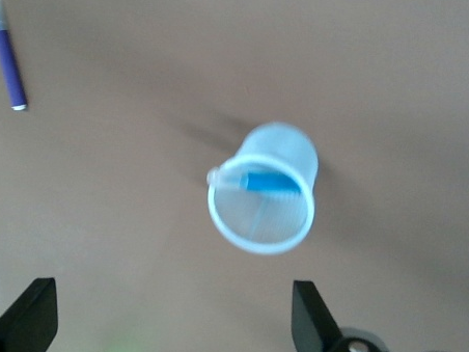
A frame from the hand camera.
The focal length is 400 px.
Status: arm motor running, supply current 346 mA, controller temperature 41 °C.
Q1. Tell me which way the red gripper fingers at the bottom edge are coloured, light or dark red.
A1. Neither; the fingers are black.

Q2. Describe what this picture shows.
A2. A light-blue cup with a blue-and-clear object in it sits on a plain pale surface, with a dark blue or purple pen-like object at the upper left and black gripper fingers at the bottom edge.

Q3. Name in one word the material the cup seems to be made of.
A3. Plastic

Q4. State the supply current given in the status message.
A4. 346 mA

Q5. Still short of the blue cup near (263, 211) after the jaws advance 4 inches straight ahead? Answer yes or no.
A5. yes

